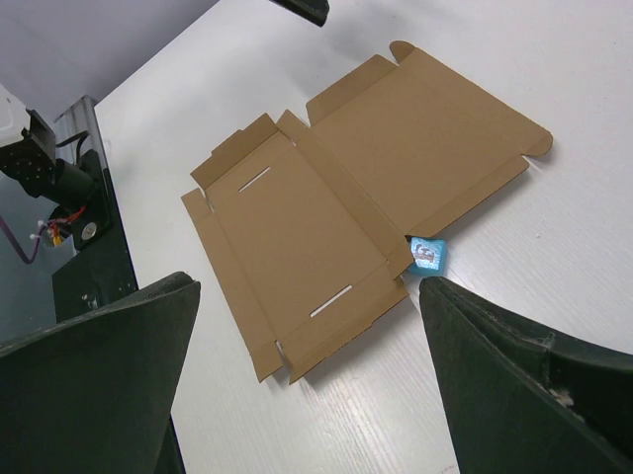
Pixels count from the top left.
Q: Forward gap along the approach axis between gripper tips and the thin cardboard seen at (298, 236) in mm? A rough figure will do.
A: 185
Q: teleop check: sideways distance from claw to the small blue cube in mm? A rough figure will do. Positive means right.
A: 100
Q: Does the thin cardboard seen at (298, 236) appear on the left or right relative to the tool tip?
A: left
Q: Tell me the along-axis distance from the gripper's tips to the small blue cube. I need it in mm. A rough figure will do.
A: 122
